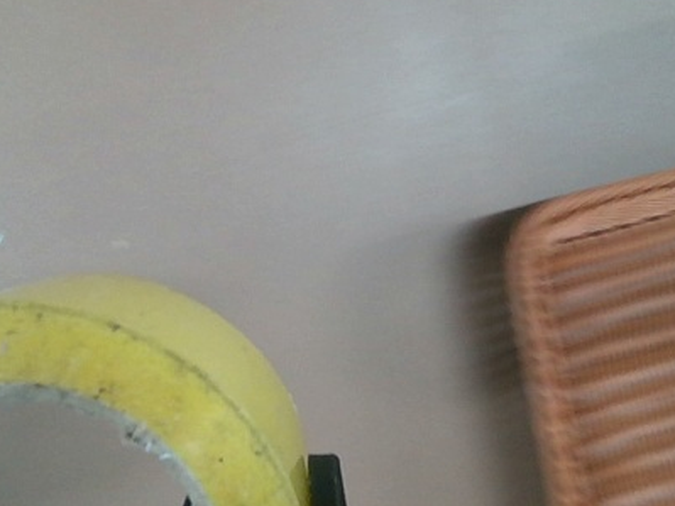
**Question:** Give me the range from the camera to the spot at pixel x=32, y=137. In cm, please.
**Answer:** About 37.4 cm.

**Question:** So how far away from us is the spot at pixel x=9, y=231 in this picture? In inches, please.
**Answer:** About 14.8 in.

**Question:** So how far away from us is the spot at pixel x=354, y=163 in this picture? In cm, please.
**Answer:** About 40.8 cm.

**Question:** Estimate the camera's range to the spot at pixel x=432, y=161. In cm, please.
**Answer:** About 41.7 cm.

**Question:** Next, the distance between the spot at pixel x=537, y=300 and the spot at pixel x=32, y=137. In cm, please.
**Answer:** About 30.5 cm.

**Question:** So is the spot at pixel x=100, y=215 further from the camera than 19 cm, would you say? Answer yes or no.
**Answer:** Yes.

